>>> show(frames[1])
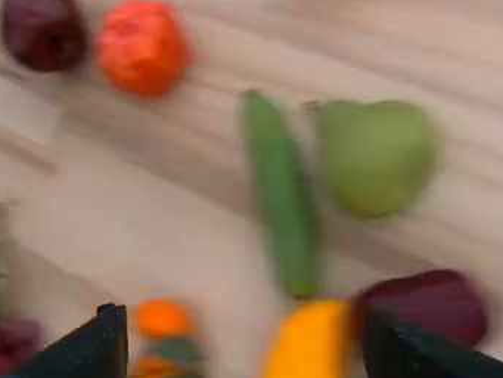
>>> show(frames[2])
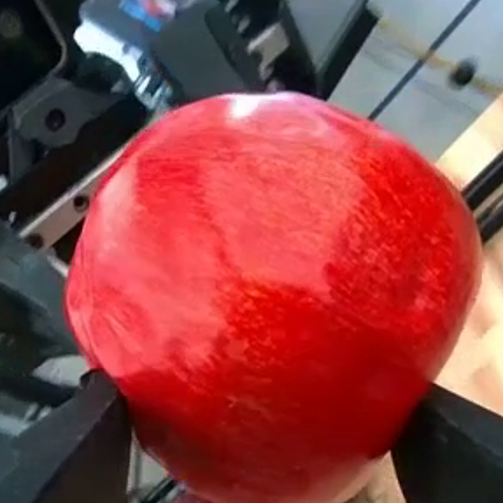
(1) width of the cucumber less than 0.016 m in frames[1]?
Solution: No
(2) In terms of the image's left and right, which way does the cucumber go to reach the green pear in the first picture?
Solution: Right
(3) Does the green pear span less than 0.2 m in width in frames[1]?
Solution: Yes
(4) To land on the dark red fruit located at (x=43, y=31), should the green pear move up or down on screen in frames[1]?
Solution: Up
